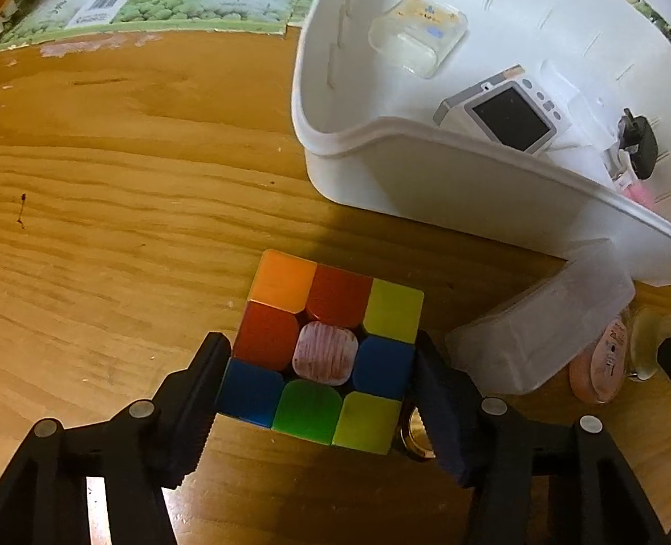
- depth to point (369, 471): 150 millimetres
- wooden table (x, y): (97, 187)
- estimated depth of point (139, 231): 159 millimetres
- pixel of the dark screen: (511, 116)
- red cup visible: no
